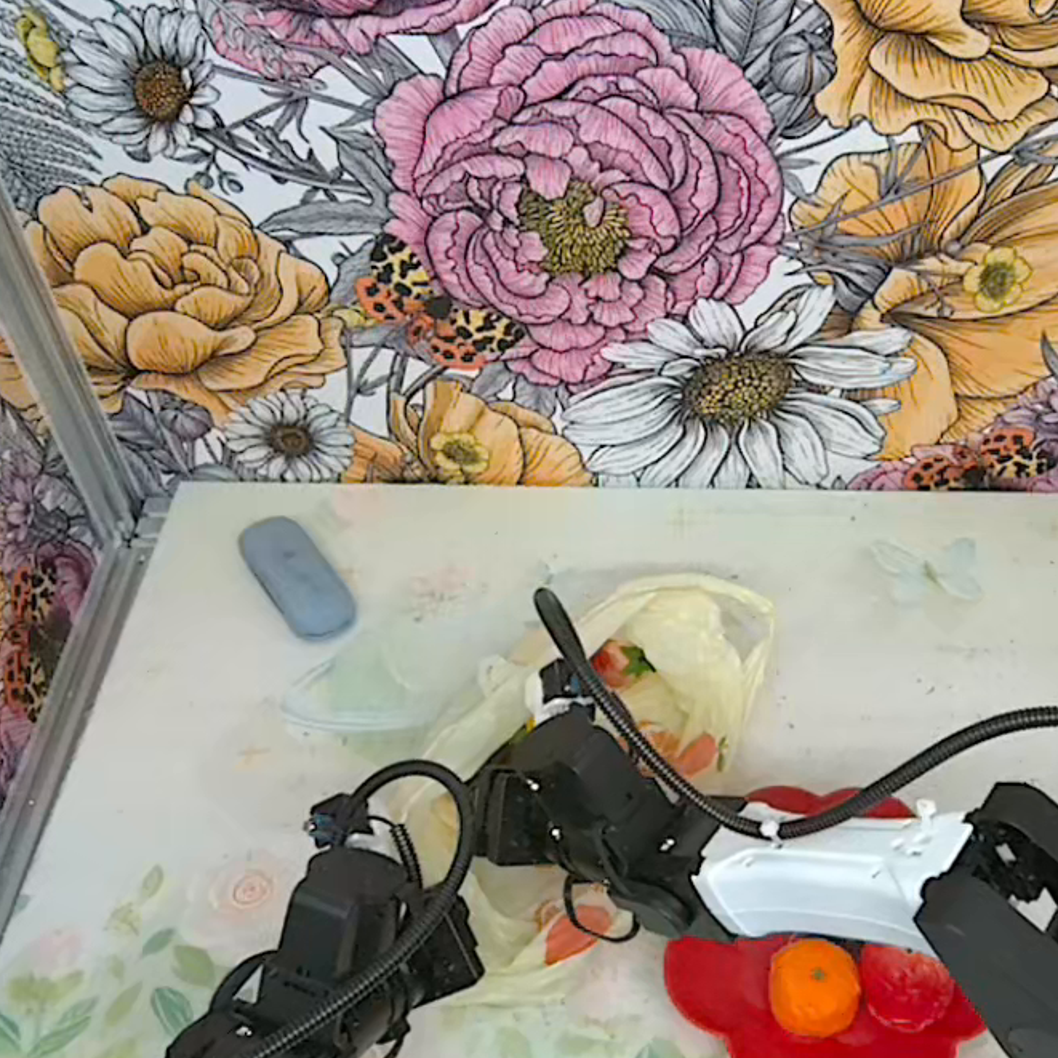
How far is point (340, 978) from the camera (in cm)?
67.1
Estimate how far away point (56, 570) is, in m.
1.160
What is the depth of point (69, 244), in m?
1.047
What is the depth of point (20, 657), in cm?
109.4
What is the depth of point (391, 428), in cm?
120.7
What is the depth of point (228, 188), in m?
1.009
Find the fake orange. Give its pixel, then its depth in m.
(815, 988), 0.866 m
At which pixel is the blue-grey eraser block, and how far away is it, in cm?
(280, 554), 115.6 cm
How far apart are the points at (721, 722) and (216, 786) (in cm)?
43.2
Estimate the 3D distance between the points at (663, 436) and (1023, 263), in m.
0.374
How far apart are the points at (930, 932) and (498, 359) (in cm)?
76.1
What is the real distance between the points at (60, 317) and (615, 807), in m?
0.732
